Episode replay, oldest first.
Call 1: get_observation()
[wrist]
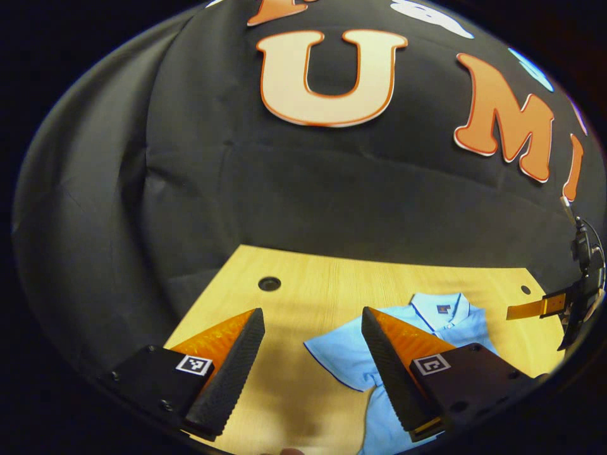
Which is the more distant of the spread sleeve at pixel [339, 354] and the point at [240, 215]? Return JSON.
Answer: {"estimate": "point at [240, 215]"}
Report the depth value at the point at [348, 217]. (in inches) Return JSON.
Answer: {"estimate_in": 18.6}
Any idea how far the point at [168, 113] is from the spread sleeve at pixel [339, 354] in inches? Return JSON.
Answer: {"estimate_in": 25.8}
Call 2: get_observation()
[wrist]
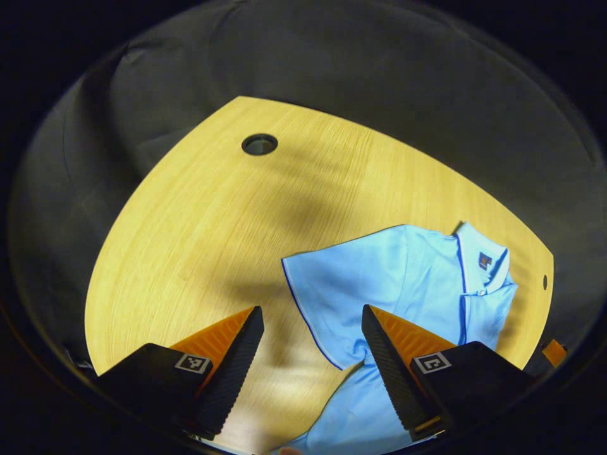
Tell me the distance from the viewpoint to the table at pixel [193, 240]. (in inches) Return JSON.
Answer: {"estimate_in": 8.6}
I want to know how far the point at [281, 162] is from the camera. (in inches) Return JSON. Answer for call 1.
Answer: {"estimate_in": 17.2}
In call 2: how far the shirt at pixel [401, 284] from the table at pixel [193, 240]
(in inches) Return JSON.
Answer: {"estimate_in": 10.2}
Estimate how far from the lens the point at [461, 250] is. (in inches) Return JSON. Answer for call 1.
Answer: {"estimate_in": 17.1}
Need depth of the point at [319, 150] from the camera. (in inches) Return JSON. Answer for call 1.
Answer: {"estimate_in": 15.8}
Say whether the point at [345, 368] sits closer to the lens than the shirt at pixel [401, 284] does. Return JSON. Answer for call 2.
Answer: {"estimate": true}
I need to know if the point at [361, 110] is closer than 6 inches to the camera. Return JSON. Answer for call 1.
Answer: {"estimate": false}
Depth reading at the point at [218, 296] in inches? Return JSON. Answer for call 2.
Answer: {"estimate_in": 7.8}
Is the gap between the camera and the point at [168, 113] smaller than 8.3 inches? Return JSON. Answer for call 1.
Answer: {"estimate": false}
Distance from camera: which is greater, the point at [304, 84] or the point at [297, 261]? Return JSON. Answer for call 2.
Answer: {"estimate": "point at [304, 84]"}
